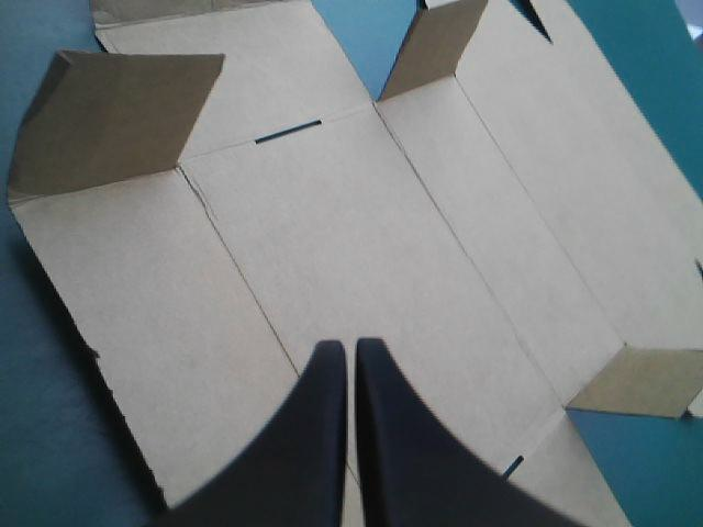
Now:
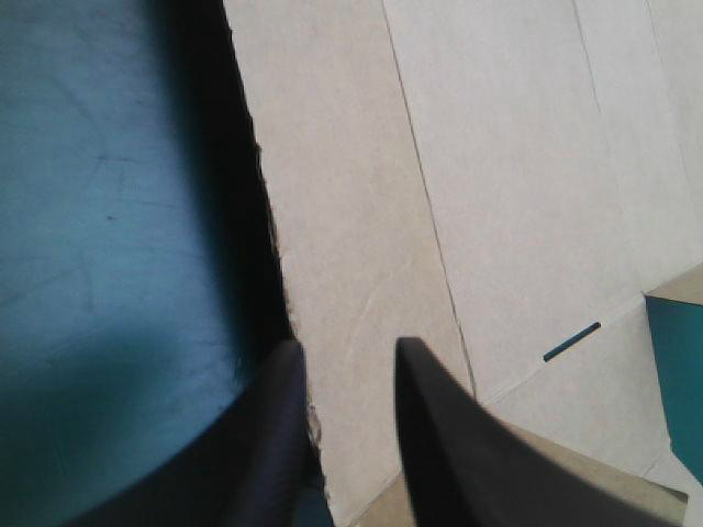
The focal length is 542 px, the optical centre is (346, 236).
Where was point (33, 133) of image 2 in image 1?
out of view
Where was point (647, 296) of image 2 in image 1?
[568, 405]
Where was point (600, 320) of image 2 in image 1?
[523, 448]
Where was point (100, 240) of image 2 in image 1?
out of view
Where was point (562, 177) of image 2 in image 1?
[450, 340]
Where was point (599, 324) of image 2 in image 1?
[522, 453]
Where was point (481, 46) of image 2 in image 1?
[345, 275]
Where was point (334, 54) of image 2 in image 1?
[218, 356]
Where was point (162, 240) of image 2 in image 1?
out of view
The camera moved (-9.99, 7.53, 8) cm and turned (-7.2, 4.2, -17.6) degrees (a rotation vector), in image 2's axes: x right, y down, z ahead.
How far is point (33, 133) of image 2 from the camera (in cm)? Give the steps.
In image 1: out of view, so can't triangulate
Estimated depth ≈ 15.5 cm
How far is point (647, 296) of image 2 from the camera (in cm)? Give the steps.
In image 1: (568, 405)
Lens distortion: small
Without the rotation = (568, 405) rotated by (7.2, -4.2, 17.6) degrees = (469, 380)
Shift in x = 469 − 647 = -178 px
Pixels from centre = 469 − 346 = 123 px
Depth = (focal length × move right − pixels from centre × move ahead) ÷ shift = (542 × (-9.99) − 123 × 8) ÷ (-178) = (-5414.58 − 984) ÷ (-178) = -6398.58 ÷ (-178) = 35.9 cm
